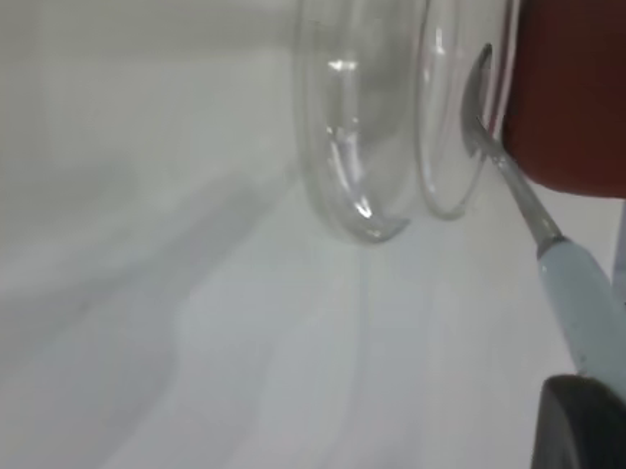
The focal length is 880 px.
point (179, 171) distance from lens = 15.2 cm.
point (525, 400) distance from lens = 48.5 cm.
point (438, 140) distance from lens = 27.6 cm.
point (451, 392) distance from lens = 34.5 cm.
